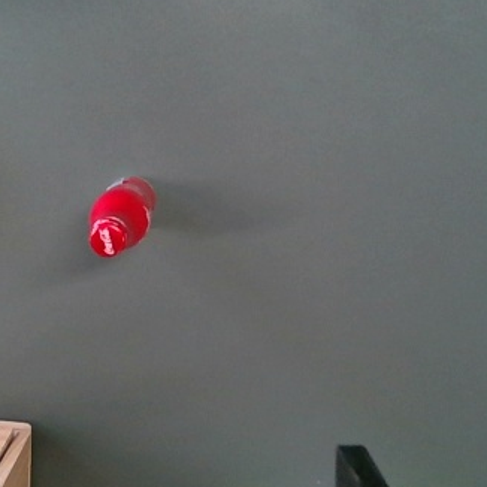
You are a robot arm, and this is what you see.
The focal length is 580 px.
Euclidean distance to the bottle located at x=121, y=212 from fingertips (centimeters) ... 34.3
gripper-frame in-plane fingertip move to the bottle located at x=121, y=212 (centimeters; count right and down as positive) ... [-5.4, -5.0]
